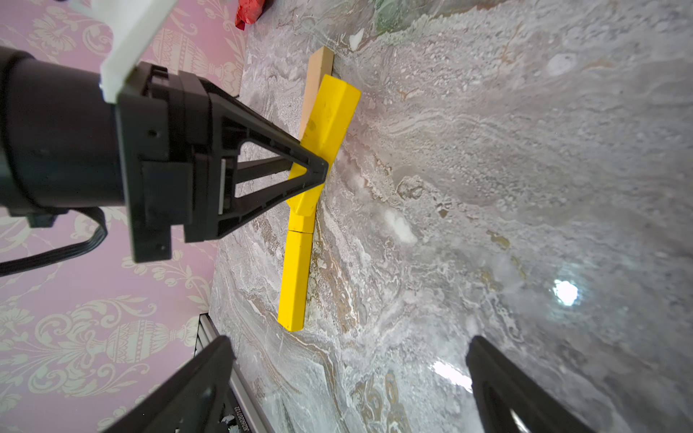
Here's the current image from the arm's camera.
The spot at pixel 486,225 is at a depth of 5.1 inches.
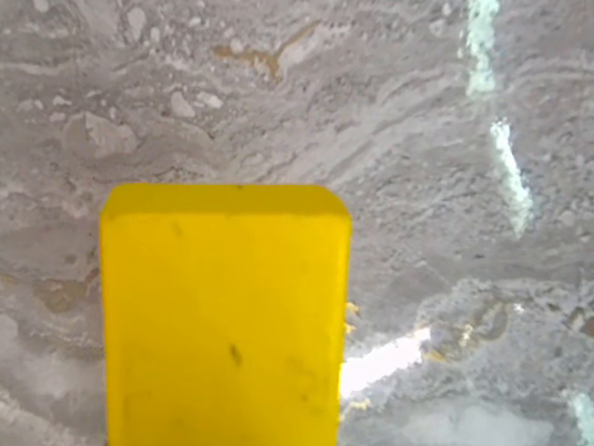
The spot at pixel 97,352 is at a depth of 5.1 inches.
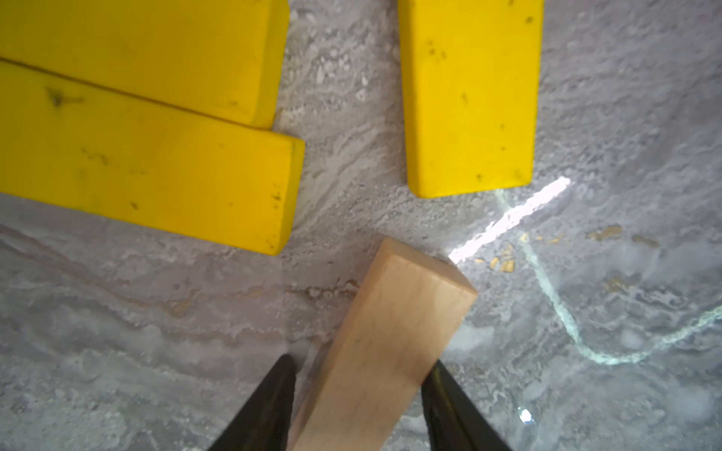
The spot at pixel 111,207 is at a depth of 2.6 inches.
